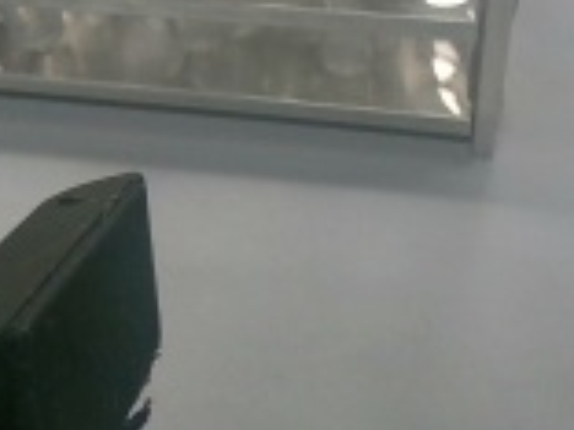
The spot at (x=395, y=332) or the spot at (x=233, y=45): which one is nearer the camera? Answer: spot at (x=395, y=332)
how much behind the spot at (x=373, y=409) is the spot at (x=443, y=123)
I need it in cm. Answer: 4.1
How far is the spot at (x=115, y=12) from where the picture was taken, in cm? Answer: 21.0
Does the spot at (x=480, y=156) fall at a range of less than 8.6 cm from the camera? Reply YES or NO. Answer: NO
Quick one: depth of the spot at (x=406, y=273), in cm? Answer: 19.0
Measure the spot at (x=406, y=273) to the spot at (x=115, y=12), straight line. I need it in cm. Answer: 9.9
